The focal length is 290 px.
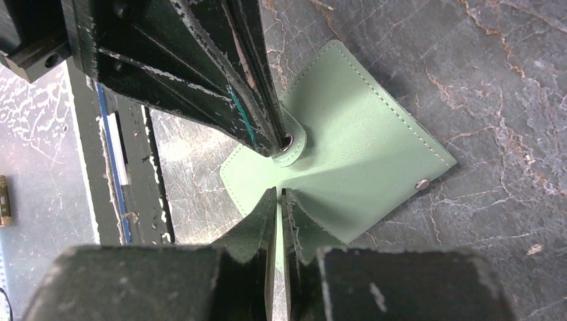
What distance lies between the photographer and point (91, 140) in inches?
11.54

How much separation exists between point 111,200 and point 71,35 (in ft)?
0.728

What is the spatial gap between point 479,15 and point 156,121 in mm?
223

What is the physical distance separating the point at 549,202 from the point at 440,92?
5.9cm

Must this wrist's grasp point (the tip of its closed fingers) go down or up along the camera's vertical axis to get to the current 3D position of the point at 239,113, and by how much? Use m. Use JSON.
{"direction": "up", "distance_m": 0.037}

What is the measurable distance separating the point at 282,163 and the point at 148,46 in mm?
76

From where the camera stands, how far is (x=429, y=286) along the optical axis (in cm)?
3.1

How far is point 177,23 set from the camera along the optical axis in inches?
3.63

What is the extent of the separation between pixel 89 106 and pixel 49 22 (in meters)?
0.229

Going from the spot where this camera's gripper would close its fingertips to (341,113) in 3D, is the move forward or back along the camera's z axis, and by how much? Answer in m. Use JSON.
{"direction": "back", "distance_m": 0.018}

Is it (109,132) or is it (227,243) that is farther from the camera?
(109,132)

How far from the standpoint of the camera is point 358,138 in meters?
0.128

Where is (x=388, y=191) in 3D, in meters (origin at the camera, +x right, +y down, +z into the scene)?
(0.047, 0.013, 0.127)

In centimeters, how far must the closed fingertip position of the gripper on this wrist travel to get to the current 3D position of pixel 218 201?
7.1

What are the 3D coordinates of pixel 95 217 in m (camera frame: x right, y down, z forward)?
(-0.194, 0.059, 0.299)

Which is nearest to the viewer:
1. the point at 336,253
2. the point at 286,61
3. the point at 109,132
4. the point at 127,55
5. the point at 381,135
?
the point at 336,253

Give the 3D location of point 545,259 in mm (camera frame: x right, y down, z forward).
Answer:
(102, 38, 111)

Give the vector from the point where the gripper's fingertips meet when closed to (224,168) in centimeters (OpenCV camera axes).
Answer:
(-3.3, -1.3, 2.3)

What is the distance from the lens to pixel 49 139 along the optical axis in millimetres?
350

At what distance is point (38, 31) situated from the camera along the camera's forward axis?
0.306 ft

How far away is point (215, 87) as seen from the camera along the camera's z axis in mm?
111

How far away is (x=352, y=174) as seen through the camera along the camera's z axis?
132 millimetres

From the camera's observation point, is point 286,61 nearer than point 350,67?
No

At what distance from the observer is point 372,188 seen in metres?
0.129

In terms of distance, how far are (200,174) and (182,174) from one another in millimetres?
21

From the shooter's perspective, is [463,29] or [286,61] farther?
[286,61]

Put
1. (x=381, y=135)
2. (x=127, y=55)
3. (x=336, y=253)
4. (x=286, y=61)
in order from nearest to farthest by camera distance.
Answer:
1. (x=336, y=253)
2. (x=127, y=55)
3. (x=381, y=135)
4. (x=286, y=61)
